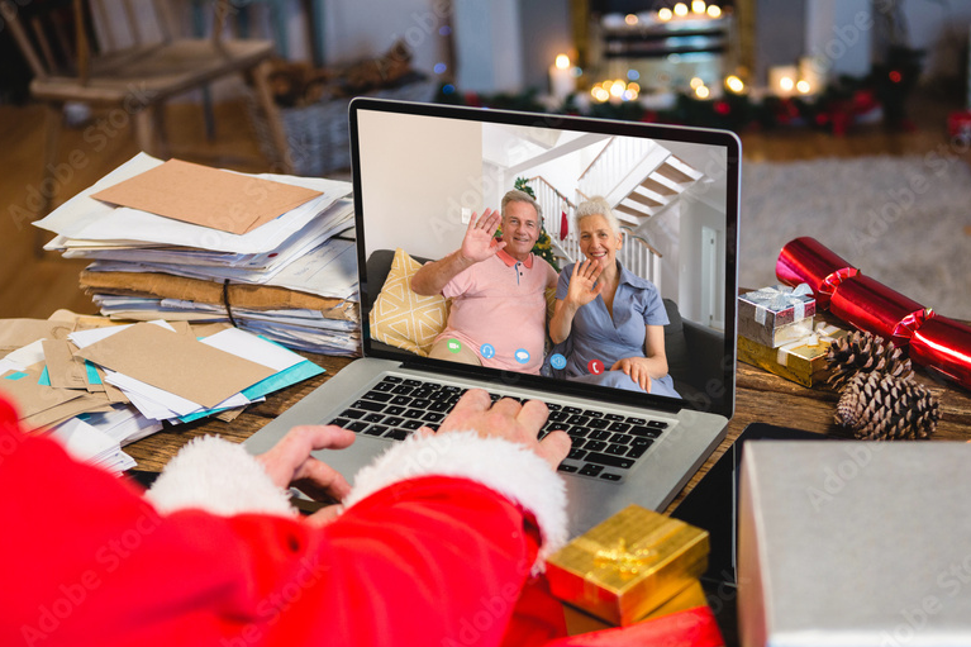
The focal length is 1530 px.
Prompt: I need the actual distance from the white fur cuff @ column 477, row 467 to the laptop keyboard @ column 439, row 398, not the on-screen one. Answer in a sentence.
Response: The vector from the white fur cuff @ column 477, row 467 to the laptop keyboard @ column 439, row 398 has a length of 1.0 ft.

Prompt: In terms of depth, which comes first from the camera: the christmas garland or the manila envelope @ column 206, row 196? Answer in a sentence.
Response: Comparing how far the christmas garland and the manila envelope @ column 206, row 196 are from the camera, the nearer is the manila envelope.

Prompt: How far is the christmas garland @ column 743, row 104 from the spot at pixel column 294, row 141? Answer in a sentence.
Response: Taking depth into account, the christmas garland @ column 743, row 104 and the spot at pixel column 294, row 141 are 3.9 ft apart.

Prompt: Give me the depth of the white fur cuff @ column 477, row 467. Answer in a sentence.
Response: Along the camera's viewing axis, the white fur cuff @ column 477, row 467 is 3.5 ft out.

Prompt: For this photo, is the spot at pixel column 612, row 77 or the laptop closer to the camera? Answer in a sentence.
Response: In this photo, of the spot at pixel column 612, row 77 and the laptop, the one closer to the camera is the laptop.

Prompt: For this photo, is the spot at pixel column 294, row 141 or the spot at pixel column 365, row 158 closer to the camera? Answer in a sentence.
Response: Checking the spot at pixel column 294, row 141 against the spot at pixel column 365, row 158, the one with less depth is the spot at pixel column 365, row 158.

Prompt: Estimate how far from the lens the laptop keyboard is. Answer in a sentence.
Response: The laptop keyboard lies at roughly 4.5 ft from the camera.

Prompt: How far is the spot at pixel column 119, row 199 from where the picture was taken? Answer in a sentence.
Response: The camera depth at the spot at pixel column 119, row 199 is 5.0 ft.

